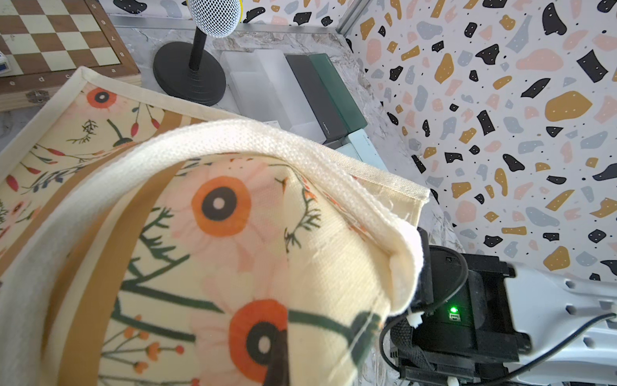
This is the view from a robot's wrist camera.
Question: Could you estimate how far the point at [6, 53] is from the camera?
Answer: Looks like 11.4 in.

Question: From this vantage point, how far off is the point at [603, 266]?
Answer: Maybe 23.7 in.

Question: Along the viewing direction, how far away is the point at [409, 141]?
Answer: It's roughly 30.6 in from the lens.

Question: Along the viewing direction, how far away is the point at [557, 76]?
Answer: 21.7 in, roughly.

Question: What's the distance from my viewpoint to the point at [483, 248]?
Answer: Roughly 29.4 in from the viewpoint.

